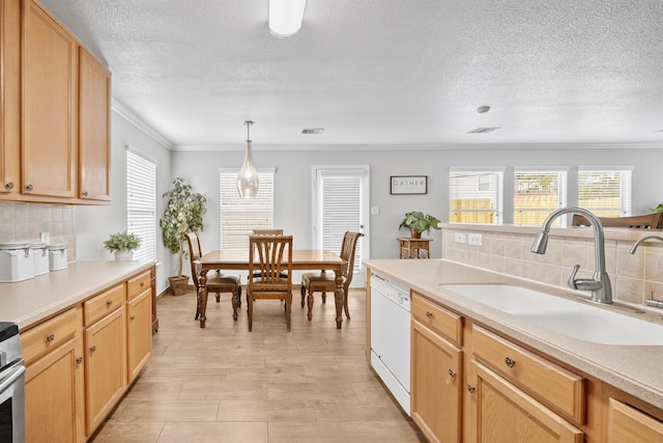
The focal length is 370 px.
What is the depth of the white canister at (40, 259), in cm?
214.8
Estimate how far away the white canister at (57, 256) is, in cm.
235.5
